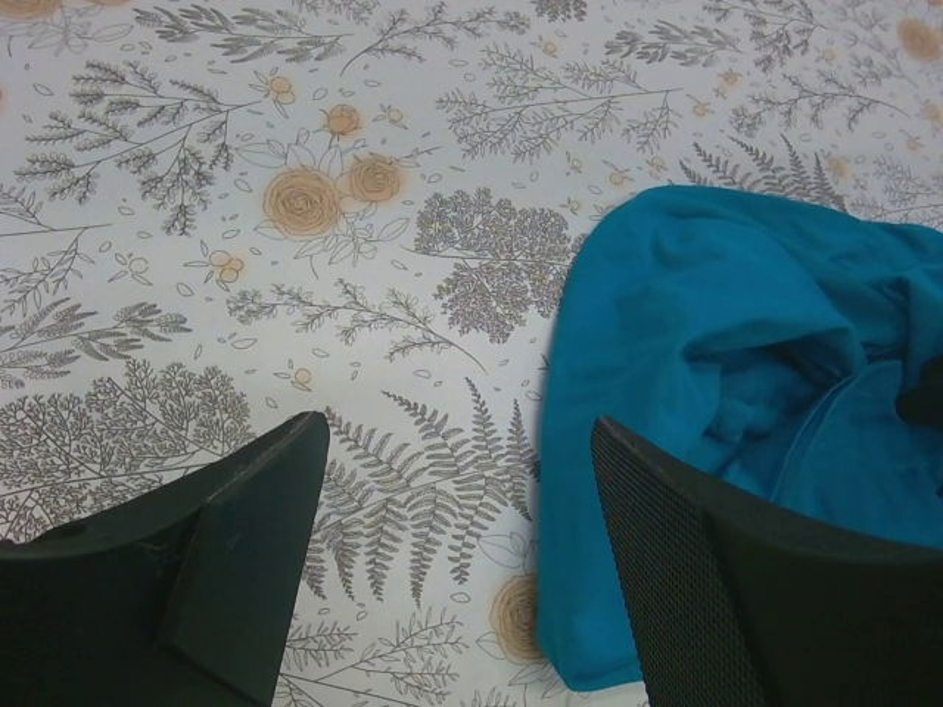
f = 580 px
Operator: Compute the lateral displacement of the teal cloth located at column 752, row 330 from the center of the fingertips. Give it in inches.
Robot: 5.2 right
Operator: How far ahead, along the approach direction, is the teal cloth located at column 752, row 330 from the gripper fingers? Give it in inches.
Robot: 3.7
